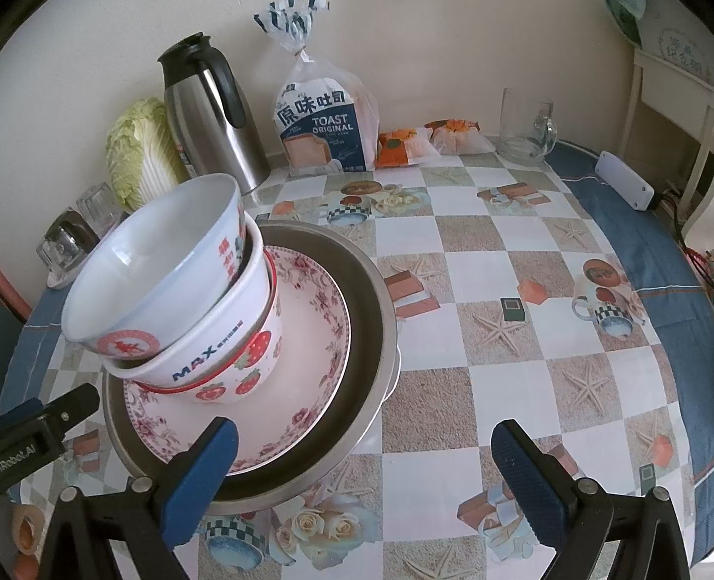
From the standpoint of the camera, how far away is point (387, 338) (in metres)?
0.179

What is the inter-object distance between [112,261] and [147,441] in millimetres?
117

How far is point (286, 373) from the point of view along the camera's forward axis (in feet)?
0.662

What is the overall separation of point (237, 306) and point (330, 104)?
32.4cm

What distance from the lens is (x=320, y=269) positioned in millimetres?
222

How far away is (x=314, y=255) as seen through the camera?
237 millimetres

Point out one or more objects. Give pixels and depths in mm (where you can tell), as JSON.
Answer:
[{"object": "round table", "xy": [506, 358], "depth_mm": 213}, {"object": "clear glass mug", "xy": [526, 122]}]

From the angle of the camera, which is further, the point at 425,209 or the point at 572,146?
the point at 572,146

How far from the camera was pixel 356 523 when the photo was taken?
151mm

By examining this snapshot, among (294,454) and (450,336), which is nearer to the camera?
(294,454)

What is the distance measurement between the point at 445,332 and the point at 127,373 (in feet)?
0.716

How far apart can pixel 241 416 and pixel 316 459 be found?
7.3 centimetres

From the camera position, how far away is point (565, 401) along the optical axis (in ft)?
0.589

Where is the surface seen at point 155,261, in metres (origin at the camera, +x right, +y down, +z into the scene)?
(-0.121, -0.021, 0.154)

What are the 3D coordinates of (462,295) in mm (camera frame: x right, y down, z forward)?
(92, 3, 257)

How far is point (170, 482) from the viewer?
5.8cm

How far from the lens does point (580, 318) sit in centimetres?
22.3

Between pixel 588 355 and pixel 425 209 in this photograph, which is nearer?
pixel 588 355
